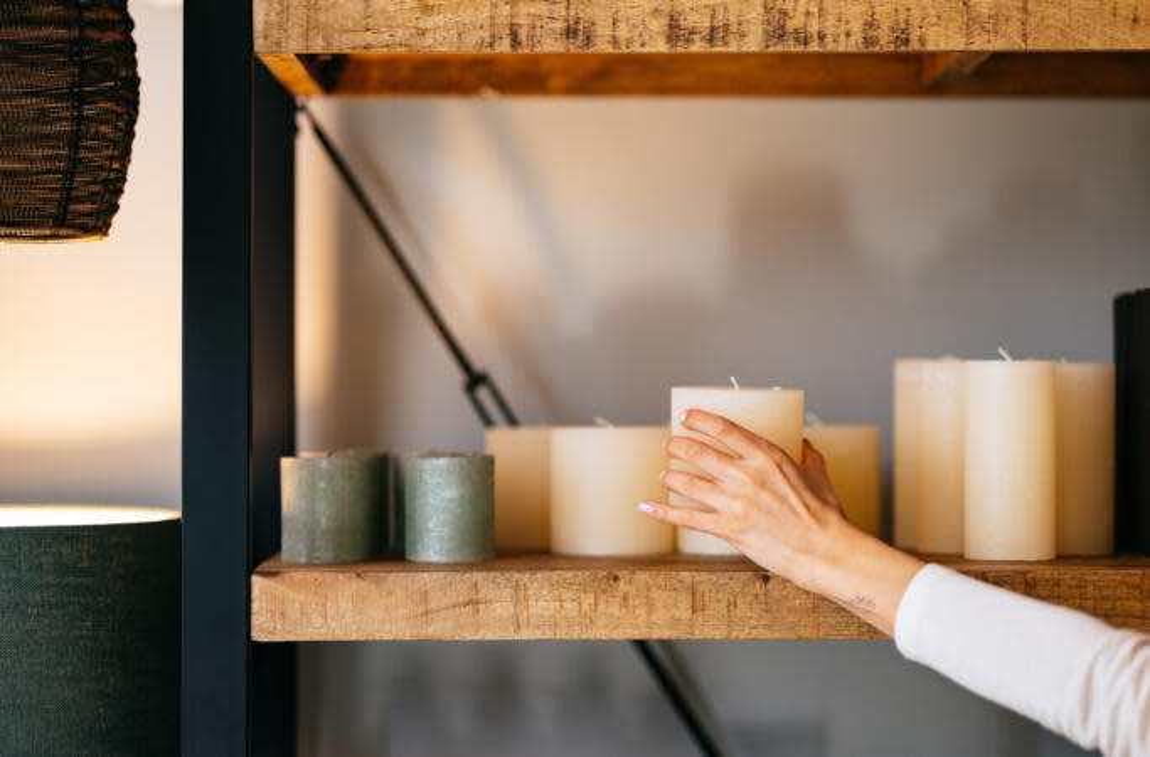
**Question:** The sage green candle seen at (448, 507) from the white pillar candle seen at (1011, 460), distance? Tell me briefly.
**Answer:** They're about 0.4 metres apart.

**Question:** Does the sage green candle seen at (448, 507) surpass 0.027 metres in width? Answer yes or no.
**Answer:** Yes.

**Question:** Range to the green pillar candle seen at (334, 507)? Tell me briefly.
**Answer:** 1.2 metres or so.

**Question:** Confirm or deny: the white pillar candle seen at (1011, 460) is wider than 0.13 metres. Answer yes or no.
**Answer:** No.

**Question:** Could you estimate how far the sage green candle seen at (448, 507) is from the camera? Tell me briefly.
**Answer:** Somewhere near 1.2 metres.

